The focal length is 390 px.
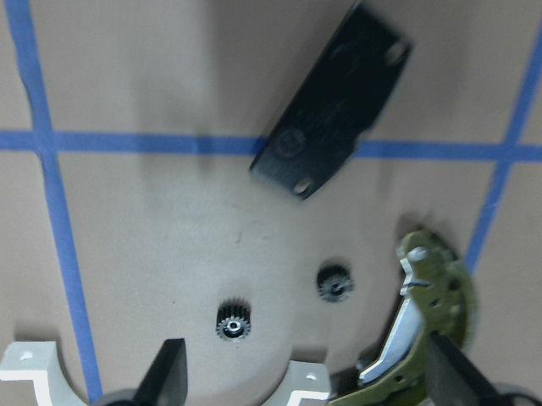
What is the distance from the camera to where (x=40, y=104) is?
181mm

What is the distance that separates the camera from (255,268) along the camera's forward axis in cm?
23.4

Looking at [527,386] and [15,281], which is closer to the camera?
[15,281]

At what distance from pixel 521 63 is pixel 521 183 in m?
0.07

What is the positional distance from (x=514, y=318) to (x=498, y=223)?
0.09 metres

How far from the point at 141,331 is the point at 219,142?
0.436ft

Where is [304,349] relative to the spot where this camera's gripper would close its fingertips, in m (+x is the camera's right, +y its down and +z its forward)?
(0.009, 0.041, 0.106)

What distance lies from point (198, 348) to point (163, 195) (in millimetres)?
111

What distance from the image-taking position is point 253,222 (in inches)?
8.67

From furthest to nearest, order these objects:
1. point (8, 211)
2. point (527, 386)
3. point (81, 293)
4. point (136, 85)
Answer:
point (527, 386), point (81, 293), point (8, 211), point (136, 85)

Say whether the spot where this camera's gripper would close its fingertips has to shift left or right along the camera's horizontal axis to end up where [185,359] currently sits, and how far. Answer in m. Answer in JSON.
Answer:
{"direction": "left", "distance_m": 0.045}

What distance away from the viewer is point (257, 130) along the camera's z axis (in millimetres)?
197

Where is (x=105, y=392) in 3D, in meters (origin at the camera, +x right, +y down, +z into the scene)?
(-0.114, 0.128, 0.266)

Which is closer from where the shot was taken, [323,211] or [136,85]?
[136,85]

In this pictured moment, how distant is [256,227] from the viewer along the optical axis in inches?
8.73

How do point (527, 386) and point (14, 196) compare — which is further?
point (527, 386)

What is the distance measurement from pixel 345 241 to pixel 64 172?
6.13 inches

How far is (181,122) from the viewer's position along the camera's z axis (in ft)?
0.63

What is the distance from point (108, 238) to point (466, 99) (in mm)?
203

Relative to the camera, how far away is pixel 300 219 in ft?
0.73

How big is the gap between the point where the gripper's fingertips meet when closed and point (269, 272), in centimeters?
7.9

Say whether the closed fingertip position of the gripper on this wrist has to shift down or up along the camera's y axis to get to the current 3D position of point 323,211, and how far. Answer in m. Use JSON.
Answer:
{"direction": "up", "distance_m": 0.054}

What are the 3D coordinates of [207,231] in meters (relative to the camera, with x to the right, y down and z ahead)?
(-0.037, 0.015, 0.220)

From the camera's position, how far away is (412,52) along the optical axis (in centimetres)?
18.8

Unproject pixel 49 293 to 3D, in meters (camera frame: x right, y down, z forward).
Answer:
(-0.130, 0.051, 0.227)

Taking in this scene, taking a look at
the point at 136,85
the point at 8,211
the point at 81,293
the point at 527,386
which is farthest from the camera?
the point at 527,386

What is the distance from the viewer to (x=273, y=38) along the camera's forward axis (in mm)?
179
